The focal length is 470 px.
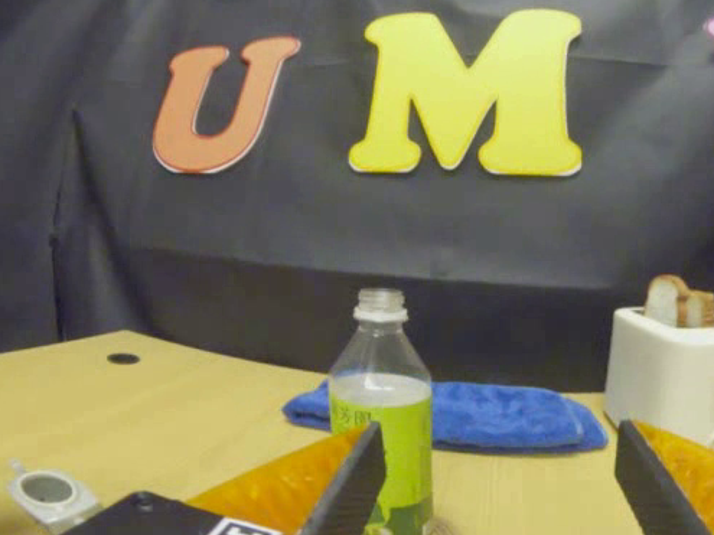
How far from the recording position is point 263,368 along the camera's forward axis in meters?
0.74

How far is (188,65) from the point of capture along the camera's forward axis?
2.927 ft

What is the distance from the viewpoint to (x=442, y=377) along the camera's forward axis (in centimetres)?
65.5

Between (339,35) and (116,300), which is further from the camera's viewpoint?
(116,300)

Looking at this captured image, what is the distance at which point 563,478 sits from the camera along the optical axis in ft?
1.21

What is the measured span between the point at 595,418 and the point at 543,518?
0.21 m

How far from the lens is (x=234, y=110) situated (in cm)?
81.6

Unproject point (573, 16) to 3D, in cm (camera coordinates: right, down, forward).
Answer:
(31.3, -45.2, 56.7)

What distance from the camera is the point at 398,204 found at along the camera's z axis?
67.1 cm

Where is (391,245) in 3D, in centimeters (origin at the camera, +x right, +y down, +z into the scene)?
(5.0, -3.5, 67.3)

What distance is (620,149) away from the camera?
536 millimetres

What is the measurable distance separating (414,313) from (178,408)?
1.204ft

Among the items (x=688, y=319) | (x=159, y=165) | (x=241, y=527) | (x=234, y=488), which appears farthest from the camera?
(x=159, y=165)

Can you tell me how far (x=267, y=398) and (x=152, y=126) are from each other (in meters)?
0.70

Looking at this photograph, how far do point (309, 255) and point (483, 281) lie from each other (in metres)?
0.28

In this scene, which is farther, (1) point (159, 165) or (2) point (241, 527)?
(1) point (159, 165)

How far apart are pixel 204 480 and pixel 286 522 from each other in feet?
1.10

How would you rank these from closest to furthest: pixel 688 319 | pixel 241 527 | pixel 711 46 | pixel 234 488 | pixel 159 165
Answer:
pixel 241 527, pixel 234 488, pixel 688 319, pixel 711 46, pixel 159 165

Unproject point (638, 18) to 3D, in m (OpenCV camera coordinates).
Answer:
(0.412, -0.450, 0.523)

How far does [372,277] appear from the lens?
68.4 centimetres

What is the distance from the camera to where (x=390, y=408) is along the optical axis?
0.24m

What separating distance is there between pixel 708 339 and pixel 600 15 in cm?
59.4

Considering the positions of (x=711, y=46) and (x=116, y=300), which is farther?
(x=116, y=300)
